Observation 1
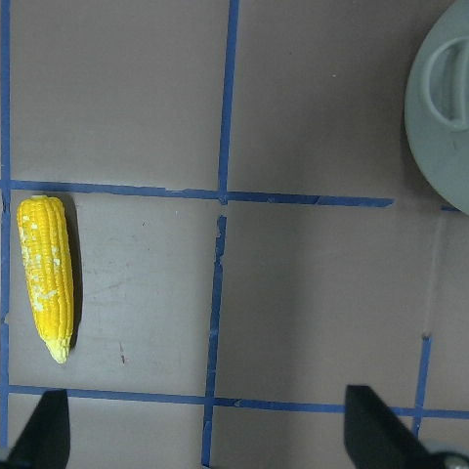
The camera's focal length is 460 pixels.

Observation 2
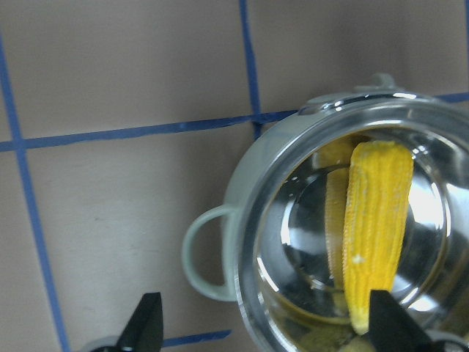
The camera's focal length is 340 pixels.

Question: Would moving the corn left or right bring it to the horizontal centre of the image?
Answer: Left.

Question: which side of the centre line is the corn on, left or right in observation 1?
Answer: Left.

